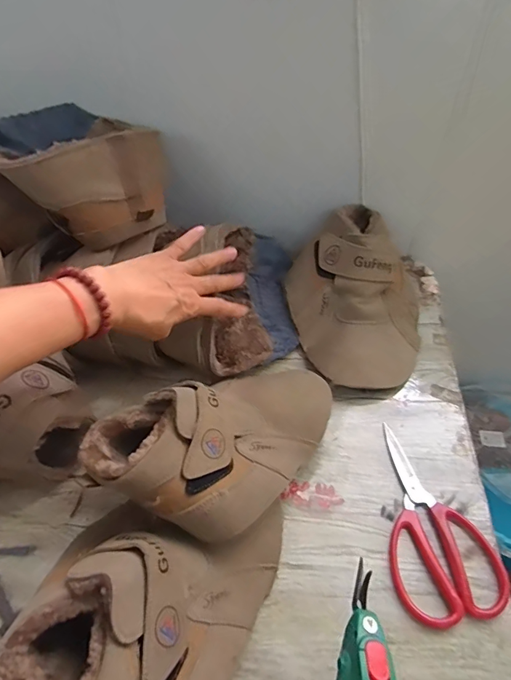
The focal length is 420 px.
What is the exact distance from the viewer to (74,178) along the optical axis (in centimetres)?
44.4

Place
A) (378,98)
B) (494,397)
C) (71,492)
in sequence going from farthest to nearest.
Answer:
(494,397)
(378,98)
(71,492)

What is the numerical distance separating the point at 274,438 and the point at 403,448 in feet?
0.512

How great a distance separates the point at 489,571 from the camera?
15.41 inches

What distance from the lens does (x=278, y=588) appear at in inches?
15.34

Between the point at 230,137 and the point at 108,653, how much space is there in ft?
2.137

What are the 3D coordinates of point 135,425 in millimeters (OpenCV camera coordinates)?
(-107, 76, 377)

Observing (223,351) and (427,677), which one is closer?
(427,677)

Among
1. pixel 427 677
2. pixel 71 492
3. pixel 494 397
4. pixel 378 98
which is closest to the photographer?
pixel 427 677

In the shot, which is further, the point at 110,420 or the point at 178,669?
the point at 110,420

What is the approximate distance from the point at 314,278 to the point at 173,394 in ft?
0.898

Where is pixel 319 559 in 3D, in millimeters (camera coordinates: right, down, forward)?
(61, 210, 404)

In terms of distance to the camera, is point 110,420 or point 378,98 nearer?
point 110,420

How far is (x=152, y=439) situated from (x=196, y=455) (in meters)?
0.039

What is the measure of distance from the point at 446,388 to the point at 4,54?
1.760 meters

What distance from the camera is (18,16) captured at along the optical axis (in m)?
1.497

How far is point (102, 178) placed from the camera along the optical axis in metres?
0.458

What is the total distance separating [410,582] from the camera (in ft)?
1.273

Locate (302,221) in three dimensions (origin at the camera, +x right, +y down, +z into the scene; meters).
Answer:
(0.079, -0.200, 0.708)

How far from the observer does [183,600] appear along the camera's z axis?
33.6cm

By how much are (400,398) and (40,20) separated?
1.732 metres

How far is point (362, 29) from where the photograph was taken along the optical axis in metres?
0.453

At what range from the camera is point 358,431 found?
1.602ft
